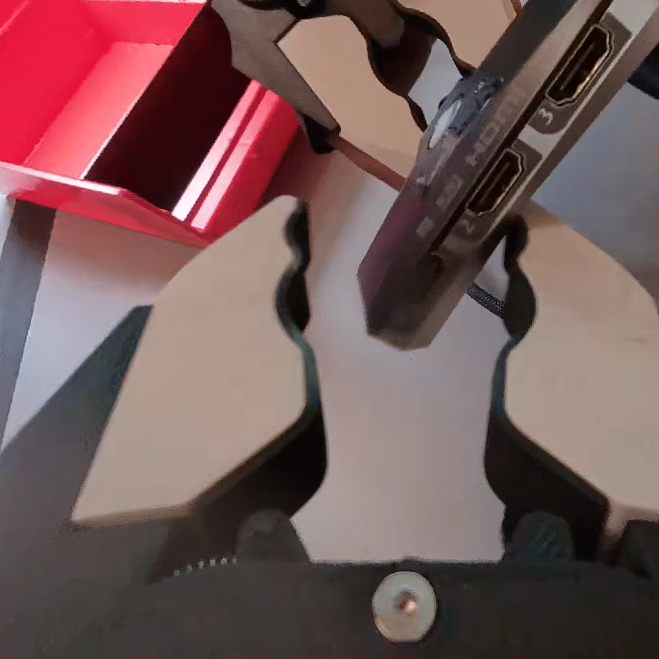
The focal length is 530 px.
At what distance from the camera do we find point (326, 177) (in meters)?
0.38

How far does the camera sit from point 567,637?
0.165 ft

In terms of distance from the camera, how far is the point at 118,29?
1.679 feet

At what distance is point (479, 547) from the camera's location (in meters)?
0.27

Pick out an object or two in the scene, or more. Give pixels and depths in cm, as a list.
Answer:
- switch [516, 150]: 9.5 cm
- red bin [48, 87]: 50.8 cm

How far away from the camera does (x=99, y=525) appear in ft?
0.23

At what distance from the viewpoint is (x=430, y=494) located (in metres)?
0.28

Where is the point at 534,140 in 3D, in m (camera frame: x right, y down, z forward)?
(0.040, -0.037, 0.094)

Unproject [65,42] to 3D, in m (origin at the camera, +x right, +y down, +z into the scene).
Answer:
(-0.241, -0.274, 0.504)

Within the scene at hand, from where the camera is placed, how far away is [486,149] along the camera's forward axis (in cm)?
9.7

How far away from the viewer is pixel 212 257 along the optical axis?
10.7 centimetres
